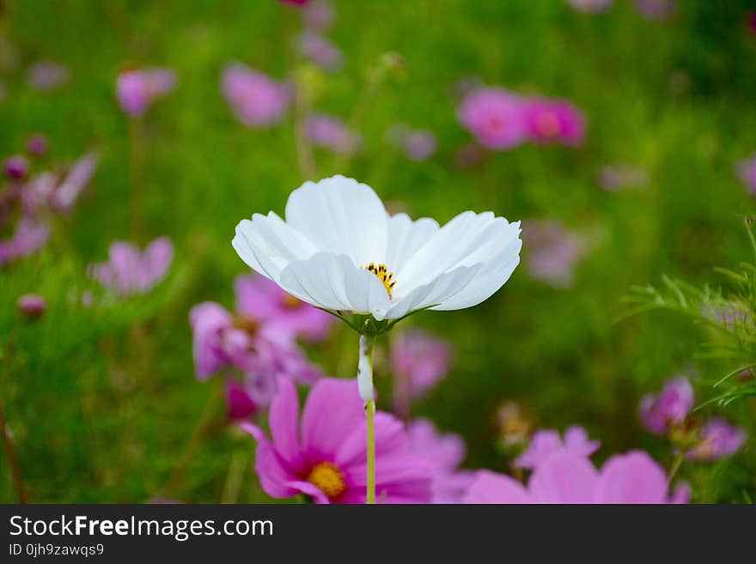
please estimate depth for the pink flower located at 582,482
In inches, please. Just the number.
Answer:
13.6
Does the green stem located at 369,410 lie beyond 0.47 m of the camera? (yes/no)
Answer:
No
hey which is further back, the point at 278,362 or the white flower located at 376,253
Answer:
point at 278,362
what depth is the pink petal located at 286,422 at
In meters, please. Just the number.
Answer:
0.357
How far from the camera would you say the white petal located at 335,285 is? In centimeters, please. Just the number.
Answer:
29.5
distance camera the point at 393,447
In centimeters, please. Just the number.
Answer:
37.0
